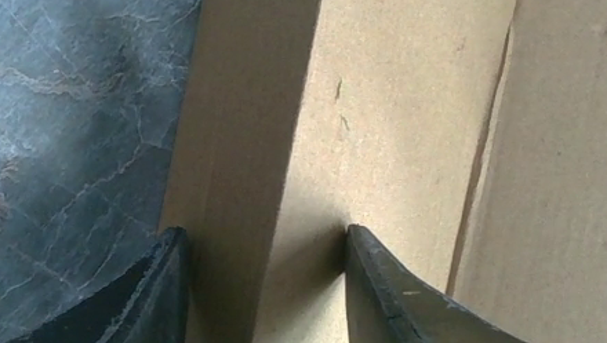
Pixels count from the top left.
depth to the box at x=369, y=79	14 centimeters
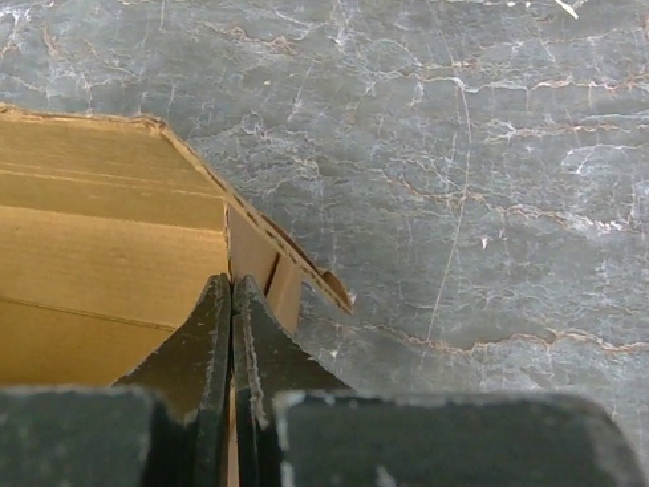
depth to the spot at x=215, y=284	13 centimeters
